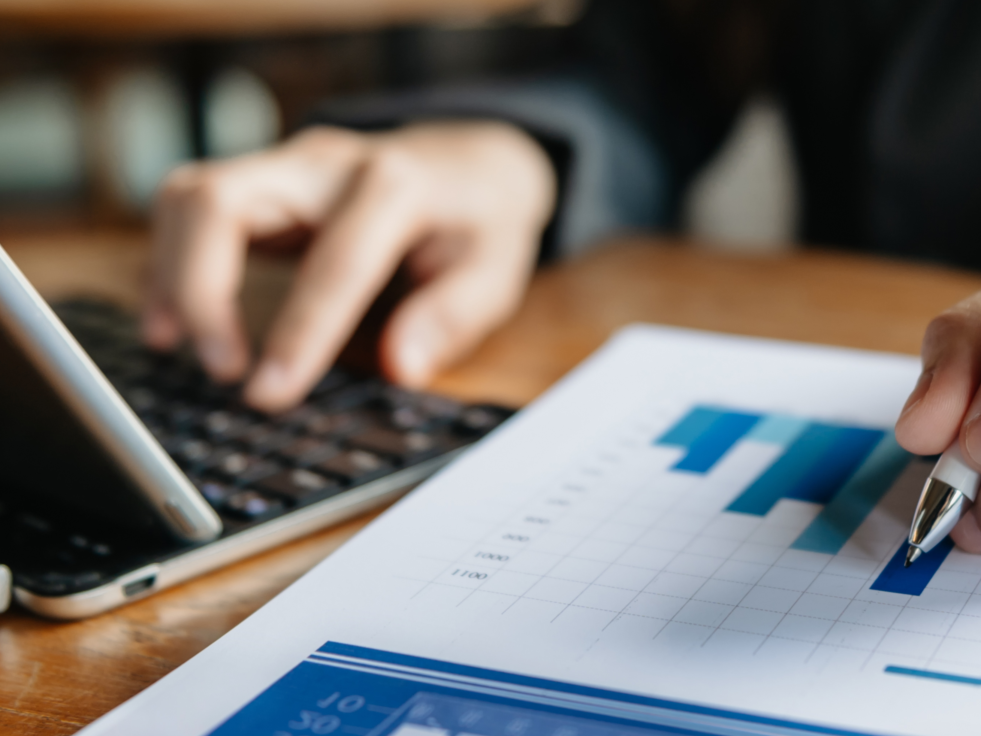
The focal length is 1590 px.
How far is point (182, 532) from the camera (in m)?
0.34
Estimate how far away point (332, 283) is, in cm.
46.5
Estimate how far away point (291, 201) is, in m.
0.52
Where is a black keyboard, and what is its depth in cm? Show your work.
Position in the image: (282, 440)
Edges: (54, 307), (473, 440)
Apparent span = sqrt((473 - 54)^2 + (440 - 307)^2) = 440 px
Actual span ≈ 11.4 cm
Depth = focal length * actual span / apparent span = 1590 * 11.4 / 440 = 41.2 cm
